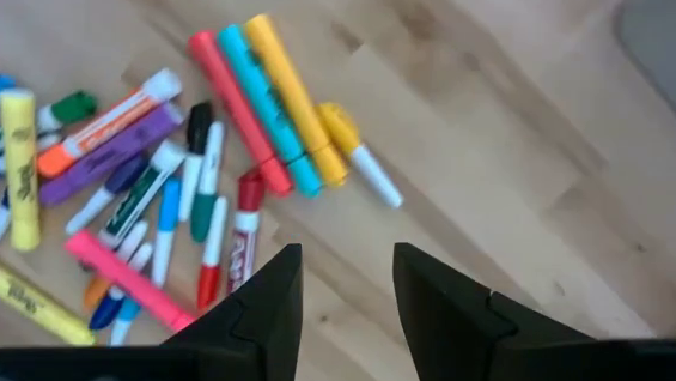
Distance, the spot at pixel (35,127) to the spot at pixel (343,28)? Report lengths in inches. approx. 9 inches
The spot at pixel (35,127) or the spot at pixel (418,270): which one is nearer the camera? the spot at pixel (418,270)
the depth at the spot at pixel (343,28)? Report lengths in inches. approx. 10 inches
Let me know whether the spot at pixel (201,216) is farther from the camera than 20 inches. nope
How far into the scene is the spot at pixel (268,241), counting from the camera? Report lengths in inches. approx. 11 inches
